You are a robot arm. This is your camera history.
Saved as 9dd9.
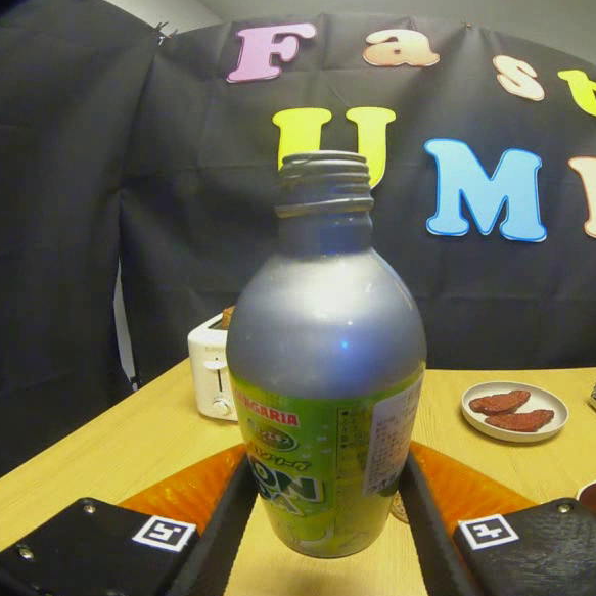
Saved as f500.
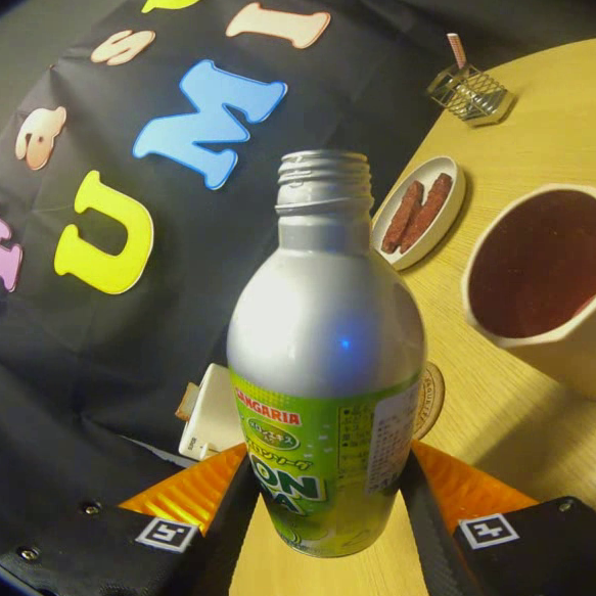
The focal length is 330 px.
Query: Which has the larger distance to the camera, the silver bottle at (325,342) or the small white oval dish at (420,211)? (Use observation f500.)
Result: the small white oval dish
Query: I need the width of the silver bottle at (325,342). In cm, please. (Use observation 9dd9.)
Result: 6cm
